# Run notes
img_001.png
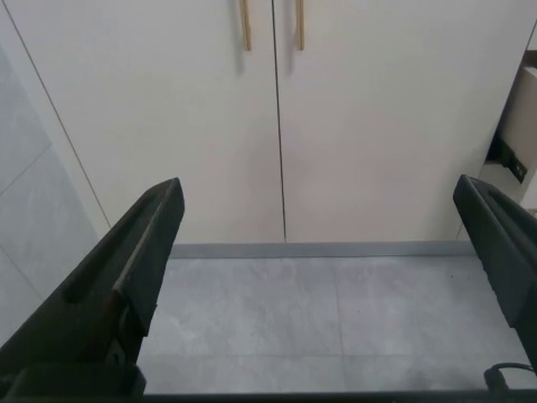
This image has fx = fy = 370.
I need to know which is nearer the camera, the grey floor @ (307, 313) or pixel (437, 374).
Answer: pixel (437, 374)
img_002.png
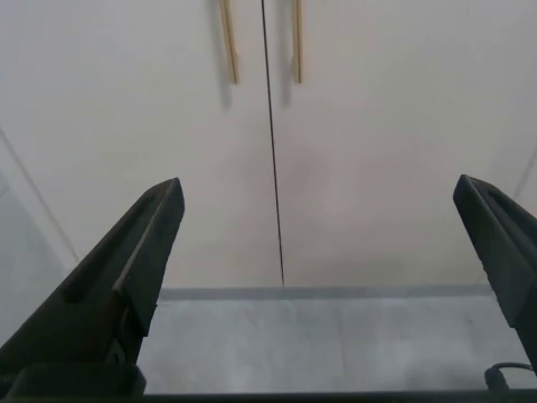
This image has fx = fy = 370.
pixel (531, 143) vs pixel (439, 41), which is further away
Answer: pixel (531, 143)
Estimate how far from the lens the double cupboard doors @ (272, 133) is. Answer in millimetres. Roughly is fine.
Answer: 547
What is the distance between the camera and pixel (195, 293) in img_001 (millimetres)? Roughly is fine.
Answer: 998
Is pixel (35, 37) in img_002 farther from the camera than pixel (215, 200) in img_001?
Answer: no
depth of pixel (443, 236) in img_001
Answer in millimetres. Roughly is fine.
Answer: 867
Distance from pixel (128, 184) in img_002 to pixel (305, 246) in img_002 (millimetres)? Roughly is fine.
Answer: 340
